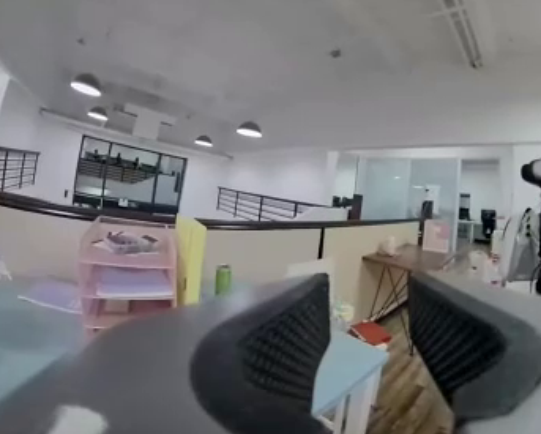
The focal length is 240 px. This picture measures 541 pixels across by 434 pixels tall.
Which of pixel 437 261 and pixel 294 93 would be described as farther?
pixel 294 93

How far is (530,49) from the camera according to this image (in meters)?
1.35

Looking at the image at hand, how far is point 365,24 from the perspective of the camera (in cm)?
230.4

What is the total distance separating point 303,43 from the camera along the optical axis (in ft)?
10.62

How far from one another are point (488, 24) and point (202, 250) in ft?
11.83

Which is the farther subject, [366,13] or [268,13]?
[268,13]

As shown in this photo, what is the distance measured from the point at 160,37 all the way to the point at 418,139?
5076mm

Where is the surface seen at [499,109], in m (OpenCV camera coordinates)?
(3.091, -1.393, 1.988)

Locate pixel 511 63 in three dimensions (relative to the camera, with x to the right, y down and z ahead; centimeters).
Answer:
(333.3, -212.1, 169.1)

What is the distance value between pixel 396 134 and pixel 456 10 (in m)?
2.19

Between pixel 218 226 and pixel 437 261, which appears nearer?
pixel 218 226

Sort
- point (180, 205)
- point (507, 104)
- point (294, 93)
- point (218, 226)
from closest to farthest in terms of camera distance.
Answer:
1. point (218, 226)
2. point (507, 104)
3. point (294, 93)
4. point (180, 205)

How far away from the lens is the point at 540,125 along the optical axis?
156.4cm

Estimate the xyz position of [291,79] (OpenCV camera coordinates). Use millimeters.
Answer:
(283, -2926, 4613)

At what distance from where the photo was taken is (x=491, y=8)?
1.17m

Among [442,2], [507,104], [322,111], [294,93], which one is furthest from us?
[294,93]

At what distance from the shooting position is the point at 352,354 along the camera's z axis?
2.171 ft

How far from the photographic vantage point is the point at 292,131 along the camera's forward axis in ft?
17.30

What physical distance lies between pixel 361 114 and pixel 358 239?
118.29 inches

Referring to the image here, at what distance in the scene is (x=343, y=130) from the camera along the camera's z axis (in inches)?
164.65

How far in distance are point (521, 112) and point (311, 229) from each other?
332.2 centimetres

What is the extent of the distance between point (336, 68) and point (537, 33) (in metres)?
3.46

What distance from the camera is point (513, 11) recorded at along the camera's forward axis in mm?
1027
